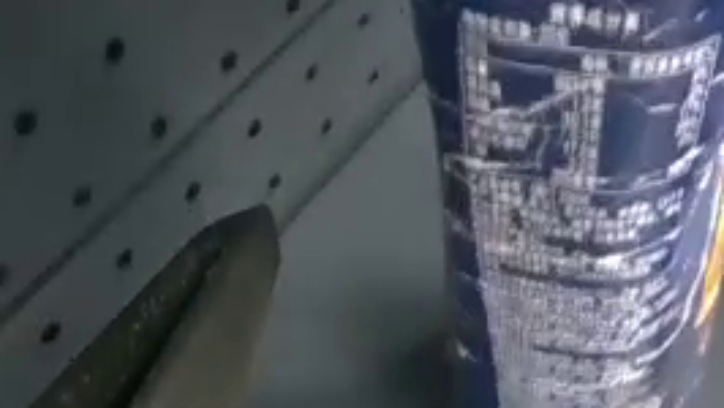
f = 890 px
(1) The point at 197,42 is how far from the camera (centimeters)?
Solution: about 23.2 centimeters
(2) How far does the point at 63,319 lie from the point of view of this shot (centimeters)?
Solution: about 23.2 centimeters
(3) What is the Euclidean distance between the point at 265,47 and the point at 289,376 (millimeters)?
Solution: about 89 millimeters
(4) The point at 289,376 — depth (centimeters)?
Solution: about 25.7 centimeters
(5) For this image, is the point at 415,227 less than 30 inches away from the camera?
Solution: yes
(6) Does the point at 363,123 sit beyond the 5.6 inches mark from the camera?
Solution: yes
